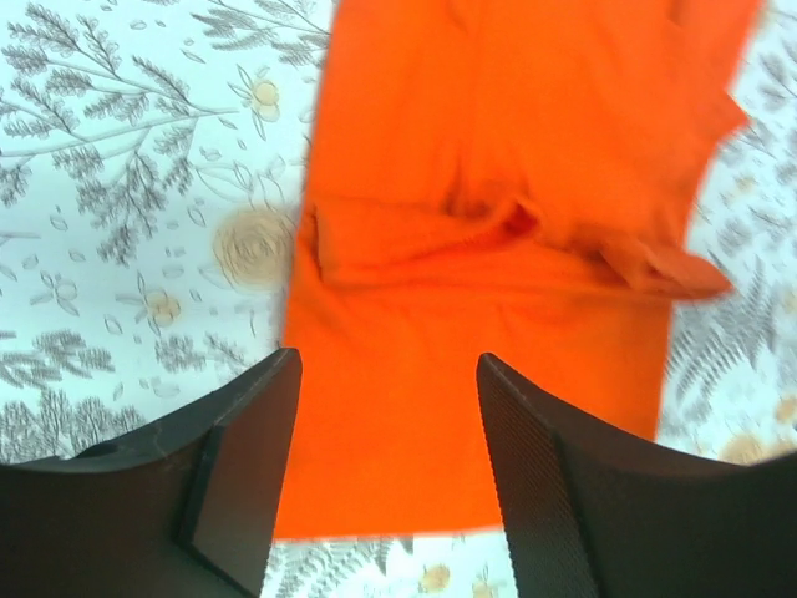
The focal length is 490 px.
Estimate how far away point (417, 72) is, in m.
0.231
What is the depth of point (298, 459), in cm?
23.7
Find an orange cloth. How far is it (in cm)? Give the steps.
Pixel: (513, 150)
Edge pixels: (296, 245), (722, 290)
Span in pixels = √((722 - 296)² + (290 - 245)²) = 428 px
Real span ≈ 22.3 cm
Depth = focal length × real span / span in pixels = 490 × 22.3 / 428 = 25.5 cm
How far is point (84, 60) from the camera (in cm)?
20.2
